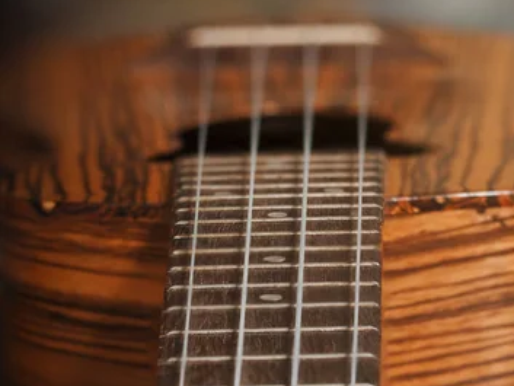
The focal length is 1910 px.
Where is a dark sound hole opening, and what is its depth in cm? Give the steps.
Pixel: (293, 136)
Edge pixels: (153, 159), (424, 144)
Apparent size = sqrt((424 - 153)^2 + (159 - 144)^2) = 271 px
Actual size ≈ 6.9 cm
Depth = focal length * actual size / apparent size = 1910 * 6.9 / 271 = 48.6 cm
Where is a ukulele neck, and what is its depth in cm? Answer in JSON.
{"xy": [271, 305], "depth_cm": 38.7}
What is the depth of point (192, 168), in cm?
45.1
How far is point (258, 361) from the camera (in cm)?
37.1
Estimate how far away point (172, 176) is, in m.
0.451
